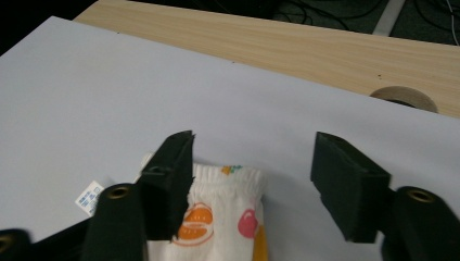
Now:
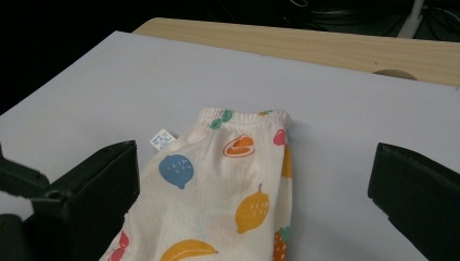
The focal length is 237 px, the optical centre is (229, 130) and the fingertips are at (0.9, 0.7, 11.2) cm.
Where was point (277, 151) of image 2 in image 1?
[243, 247]
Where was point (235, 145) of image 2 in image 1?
[188, 218]
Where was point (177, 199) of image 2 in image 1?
out of view
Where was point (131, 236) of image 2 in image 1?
out of view
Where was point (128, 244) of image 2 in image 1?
out of view
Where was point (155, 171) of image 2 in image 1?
out of view
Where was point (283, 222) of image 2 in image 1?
out of view
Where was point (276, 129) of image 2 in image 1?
[243, 207]
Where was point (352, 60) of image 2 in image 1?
[347, 70]
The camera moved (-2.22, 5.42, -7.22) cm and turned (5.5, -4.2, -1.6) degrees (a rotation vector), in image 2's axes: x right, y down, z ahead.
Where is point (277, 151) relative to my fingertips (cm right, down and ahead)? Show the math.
Same point in image 1: (243, 247)
Lens distortion: small
Without the rotation = (243, 247) rotated by (-5.5, 4.2, 1.6) degrees = (258, 278)
Disparity in y = 278 - 151 = 127 px
Pixels from centre = 278 - 130 = 148 px
Depth = (focal length * move down - pixels from centre * move ahead) / disparity = (237 * 5.42 - 148 * (-7.22)) / 127 = (1284.54 - (-1068.56)) / 127 = 2353.1 / 127 = 18.5 cm
Right of the camera = (x - centre x) * depth / focal length = (277 - 229) * 18.5 / 237 = 3.7 cm
Down from the camera = (y - centre y) * depth / focal length = (151 - 130) * 18.5 / 237 = 1.6 cm
Offset = (right, down, depth) - fingertips = (3.7, 1.6, 18.5) - (0.9, 0.7, 11.2) = (2.8, 0.9, 7.3) cm
Between the fingers? no
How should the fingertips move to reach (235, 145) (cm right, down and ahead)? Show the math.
Same point in image 1: (188, 218)
Lens distortion: small
Without the rotation = (188, 218) rotated by (-5.5, 4.2, 1.6) degrees = (202, 243)
Disparity in y = 243 - 145 = 98 px
Pixels from centre = 243 - 130 = 113 px
Depth = (focal length * move down - pixels from centre * move ahead) / disparity = (237 * 5.42 - 113 * (-7.22)) / 98 = (1284.54 - (-815.86)) / 98 = 2100.4 / 98 = 21.4 cm
Right of the camera = (x - centre x) * depth / focal length = (235 - 229) * 21.4 / 237 = 0.5 cm
Down from the camera = (y - centre y) * depth / focal length = (145 - 130) * 21.4 / 237 = 1.4 cm
Offset = (right, down, depth) - fingertips = (0.5, 1.4, 21.4) - (0.9, 0.7, 11.2) = (-0.4, 0.7, 10.2) cm
Between the fingers? no
